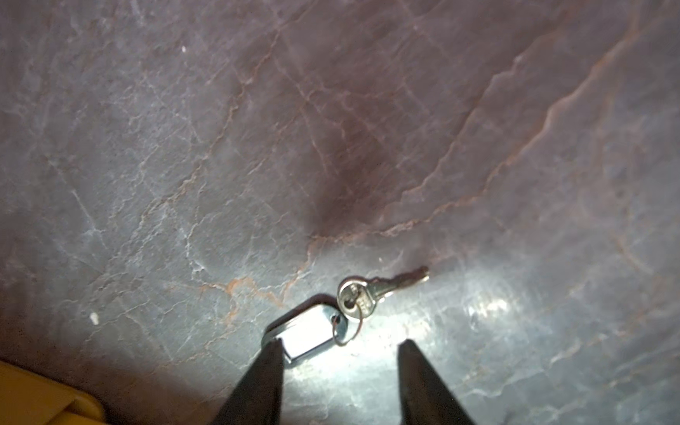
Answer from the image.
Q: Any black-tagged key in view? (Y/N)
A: Y
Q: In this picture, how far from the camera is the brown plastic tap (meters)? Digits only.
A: Can't see any brown plastic tap
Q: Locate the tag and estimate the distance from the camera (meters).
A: (306,339), 0.127 m
